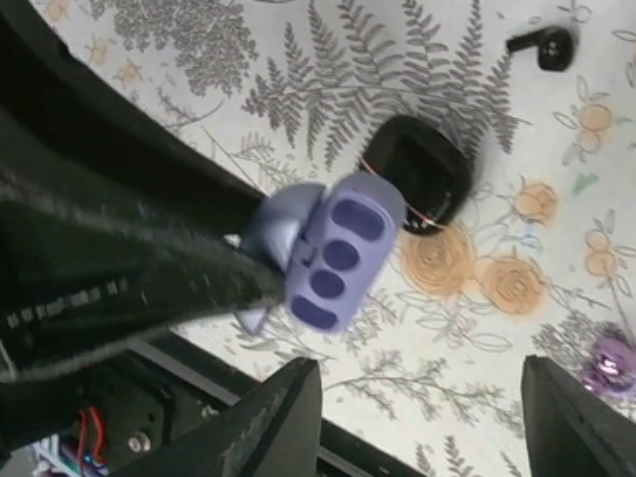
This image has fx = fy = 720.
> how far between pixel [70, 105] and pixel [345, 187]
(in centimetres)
Approx. 8.3 cm
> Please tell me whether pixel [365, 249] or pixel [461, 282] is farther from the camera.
Pixel [461, 282]
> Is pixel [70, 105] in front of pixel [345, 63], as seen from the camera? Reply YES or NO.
YES
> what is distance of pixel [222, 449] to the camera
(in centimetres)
Approx. 9.5 cm
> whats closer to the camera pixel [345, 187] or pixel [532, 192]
Pixel [345, 187]
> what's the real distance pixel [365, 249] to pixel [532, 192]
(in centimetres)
Approx. 10.6 cm
